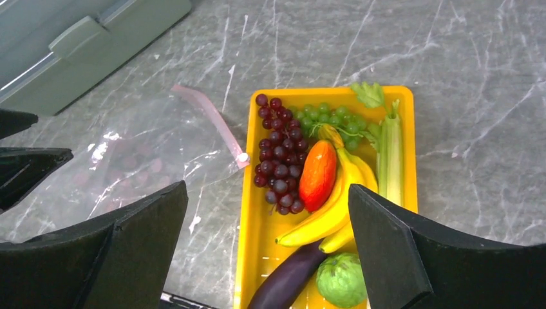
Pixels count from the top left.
**Question:** To get the yellow tray at pixel (x=262, y=254) over to the celery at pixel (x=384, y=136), would it have to go right or left in the image?
A: right
B: left
**Answer:** A

**Question:** Judging by the image, which way, down or up, should the celery go to reach the round green vegetable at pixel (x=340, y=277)?
A: up
B: down
**Answer:** B

**Question:** fingertips to the right of the round green vegetable?
A: Yes
B: No
**Answer:** B

**Question:** To get the yellow tray at pixel (x=262, y=254) onto the celery, is the required image direction down or up?
A: down
B: up
**Answer:** B

**Question:** Would 10 centimeters of travel straight ahead put the fingertips short of the yellow tray at pixel (x=262, y=254)?
A: Yes
B: No
**Answer:** B

